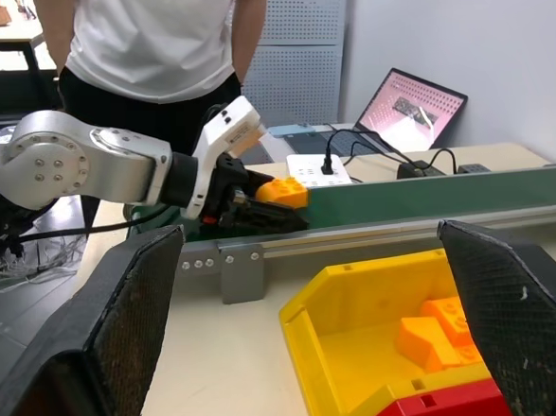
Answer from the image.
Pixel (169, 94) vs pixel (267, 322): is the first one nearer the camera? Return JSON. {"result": false}
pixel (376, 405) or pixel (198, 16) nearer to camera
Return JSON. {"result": "pixel (376, 405)"}
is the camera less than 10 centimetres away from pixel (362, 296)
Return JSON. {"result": false}
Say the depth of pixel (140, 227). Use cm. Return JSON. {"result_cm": 36.3}
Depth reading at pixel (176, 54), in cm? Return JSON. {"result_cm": 75.5}
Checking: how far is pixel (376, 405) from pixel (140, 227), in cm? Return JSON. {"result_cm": 26.0}
